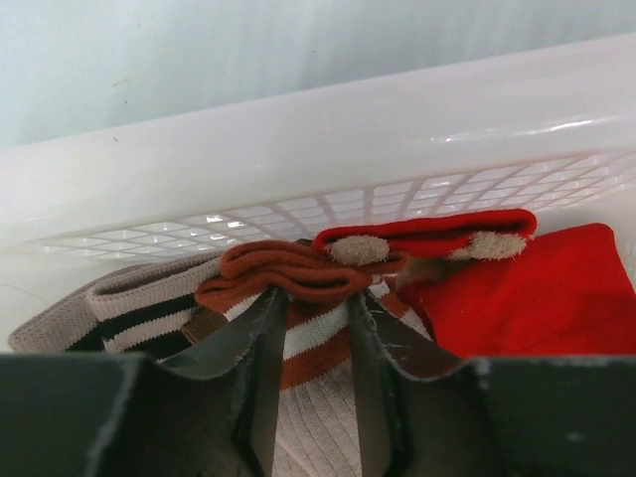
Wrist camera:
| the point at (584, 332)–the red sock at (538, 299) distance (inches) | 0.9 |
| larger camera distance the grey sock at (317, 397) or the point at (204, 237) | grey sock at (317, 397) |
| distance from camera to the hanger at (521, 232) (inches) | Not in view. |
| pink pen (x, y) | No pink pen in view. |
